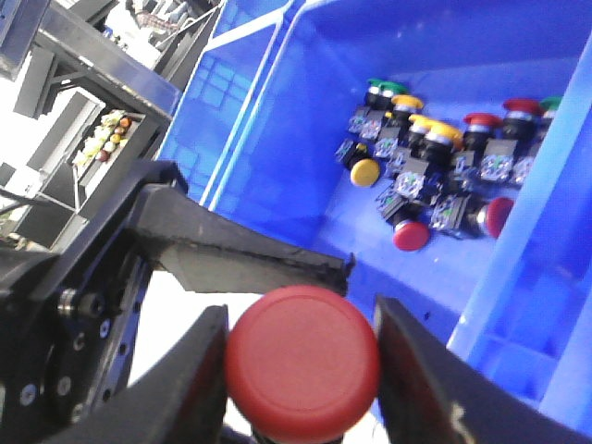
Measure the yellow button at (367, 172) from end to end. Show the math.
Actual span ≈ 3.7 cm
Endpoints: (351, 172), (379, 172)
Span in pixels = 379 - 351 = 28 px
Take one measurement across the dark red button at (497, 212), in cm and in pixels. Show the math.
Actual span ≈ 3.2 cm
Endpoints: (489, 231), (504, 197)
Span in pixels = √((504 - 489)² + (231 - 197)²) = 37 px
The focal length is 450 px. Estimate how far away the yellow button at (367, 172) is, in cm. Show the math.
Distance from the camera = focal length · actual span / span in pixels = 450 · 3.7 / 28 = 59.5 cm
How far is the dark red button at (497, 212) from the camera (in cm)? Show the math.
Distance from the camera = focal length · actual span / span in pixels = 450 · 3.2 / 37 = 38.9 cm
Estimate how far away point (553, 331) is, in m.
0.247
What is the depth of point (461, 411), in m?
0.068
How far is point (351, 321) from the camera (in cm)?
11.2
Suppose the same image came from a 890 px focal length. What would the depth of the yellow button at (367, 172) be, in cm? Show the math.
Distance from the camera = focal length · actual span / span in pixels = 890 · 3.7 / 28 = 117.6 cm
